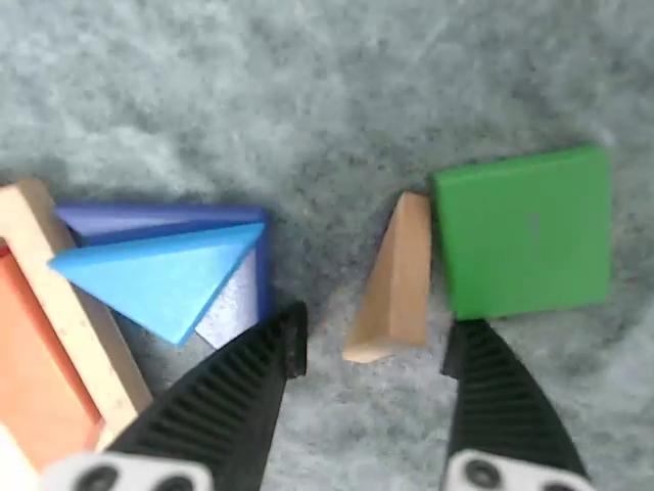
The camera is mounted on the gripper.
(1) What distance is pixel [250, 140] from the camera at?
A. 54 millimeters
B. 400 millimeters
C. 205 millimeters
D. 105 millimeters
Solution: D
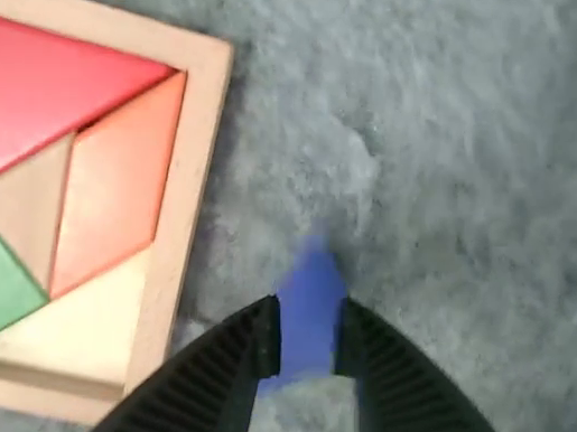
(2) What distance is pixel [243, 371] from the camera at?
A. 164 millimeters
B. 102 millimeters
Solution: B
